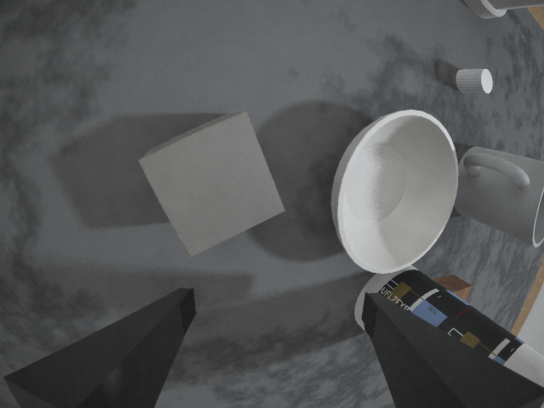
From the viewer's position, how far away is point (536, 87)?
23.6 centimetres

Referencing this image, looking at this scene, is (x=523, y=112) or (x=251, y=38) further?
(x=523, y=112)

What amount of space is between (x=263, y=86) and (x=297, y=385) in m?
0.249

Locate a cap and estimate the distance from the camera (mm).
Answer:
(474,81), 166 mm

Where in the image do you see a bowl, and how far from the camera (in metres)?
[394,190], 0.187 metres

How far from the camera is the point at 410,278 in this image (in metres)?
0.190

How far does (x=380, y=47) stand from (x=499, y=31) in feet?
0.623

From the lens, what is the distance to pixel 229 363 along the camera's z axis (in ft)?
0.628

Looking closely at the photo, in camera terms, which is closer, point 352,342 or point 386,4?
point 386,4

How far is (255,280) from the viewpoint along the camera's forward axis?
176 millimetres

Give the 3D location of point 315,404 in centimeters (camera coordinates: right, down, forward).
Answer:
(4.6, 21.6, 24.8)

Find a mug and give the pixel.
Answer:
[505,196]

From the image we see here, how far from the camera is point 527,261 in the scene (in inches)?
14.03

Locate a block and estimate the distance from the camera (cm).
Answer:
(212,182), 10.5 cm

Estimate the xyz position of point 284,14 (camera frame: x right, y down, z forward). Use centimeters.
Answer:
(0.6, -10.6, 13.3)

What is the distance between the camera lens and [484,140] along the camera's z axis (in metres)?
0.216

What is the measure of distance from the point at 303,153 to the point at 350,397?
11.27 inches

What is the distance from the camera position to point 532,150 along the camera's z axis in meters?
0.262

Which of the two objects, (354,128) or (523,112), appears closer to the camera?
(354,128)

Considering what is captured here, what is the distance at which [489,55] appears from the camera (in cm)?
19.0

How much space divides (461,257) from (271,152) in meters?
0.241
